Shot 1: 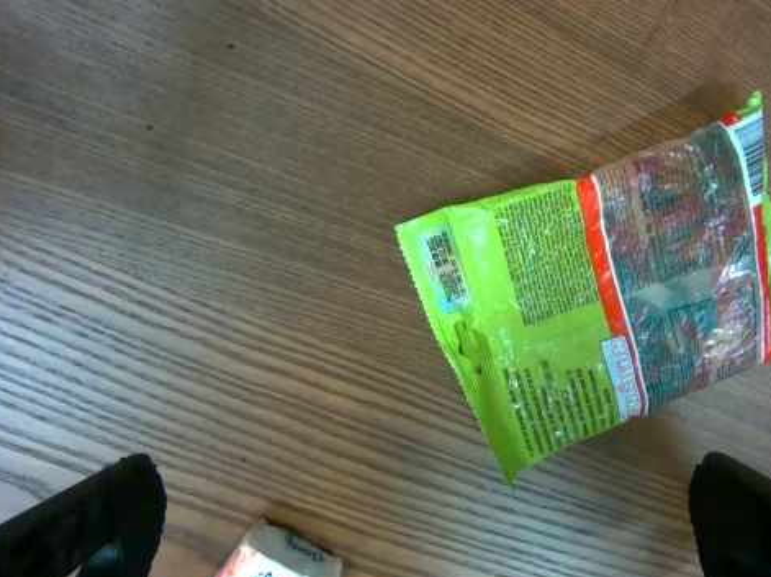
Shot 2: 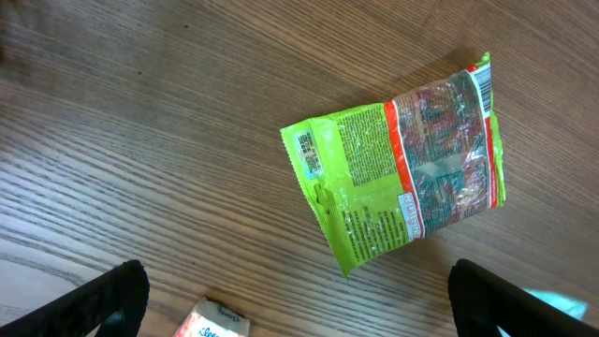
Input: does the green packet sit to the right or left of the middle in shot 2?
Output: right
